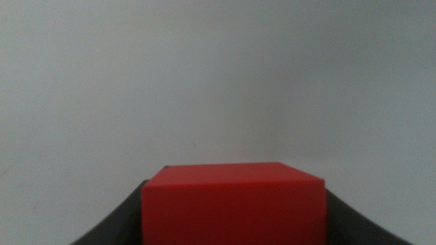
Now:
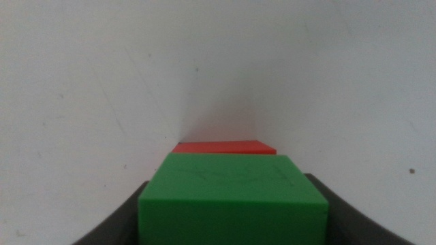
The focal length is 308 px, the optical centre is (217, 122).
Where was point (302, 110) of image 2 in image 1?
out of view
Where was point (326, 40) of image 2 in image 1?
out of view
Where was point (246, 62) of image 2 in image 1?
out of view
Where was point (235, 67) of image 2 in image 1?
out of view
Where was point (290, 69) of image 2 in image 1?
out of view
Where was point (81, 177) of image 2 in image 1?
out of view
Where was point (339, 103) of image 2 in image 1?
out of view
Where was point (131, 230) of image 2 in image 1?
on the gripper
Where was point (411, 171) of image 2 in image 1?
out of view
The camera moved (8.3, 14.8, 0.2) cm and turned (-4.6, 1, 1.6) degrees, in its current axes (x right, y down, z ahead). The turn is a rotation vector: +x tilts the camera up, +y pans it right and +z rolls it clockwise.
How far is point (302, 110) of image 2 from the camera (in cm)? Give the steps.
Match in image 1: out of view, so can't triangulate
Depth ≈ 19.5 cm
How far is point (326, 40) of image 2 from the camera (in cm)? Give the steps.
Match in image 1: out of view, so can't triangulate
Depth ≈ 19.4 cm
